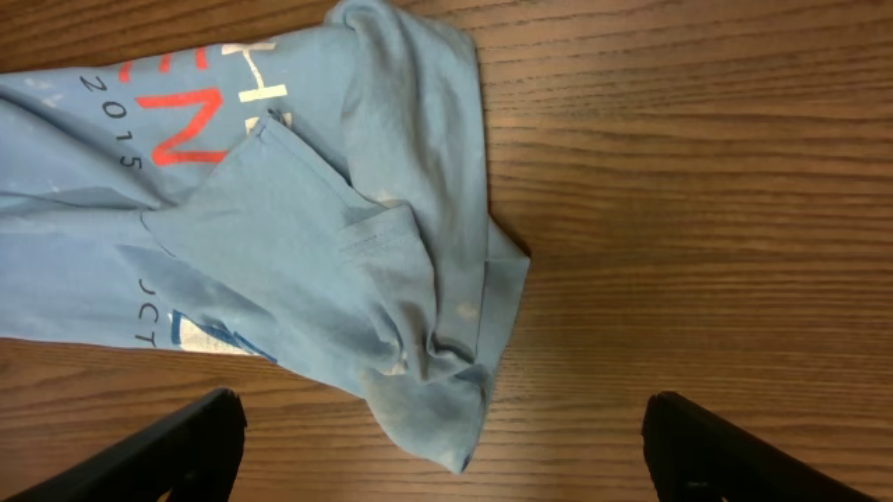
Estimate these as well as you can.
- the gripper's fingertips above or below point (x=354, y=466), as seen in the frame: above
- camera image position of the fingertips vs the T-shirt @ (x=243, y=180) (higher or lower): lower
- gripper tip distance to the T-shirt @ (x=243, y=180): 196 millimeters
